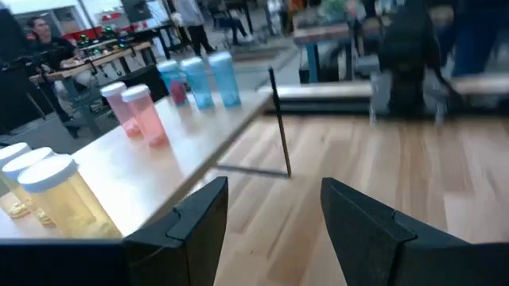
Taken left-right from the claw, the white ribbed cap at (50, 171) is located 0.121 metres left.
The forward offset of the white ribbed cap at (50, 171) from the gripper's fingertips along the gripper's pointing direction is 0.027 metres.
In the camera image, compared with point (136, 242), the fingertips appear higher.
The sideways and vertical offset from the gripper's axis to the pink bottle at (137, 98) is 0.129 metres left and 0.012 metres up.
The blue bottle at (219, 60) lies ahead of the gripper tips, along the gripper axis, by 0.229 metres.
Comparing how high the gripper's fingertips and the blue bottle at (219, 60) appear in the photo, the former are lower.
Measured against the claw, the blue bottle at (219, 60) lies left.
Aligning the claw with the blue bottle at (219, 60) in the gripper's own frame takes 0.055 metres left and 0.045 metres up.
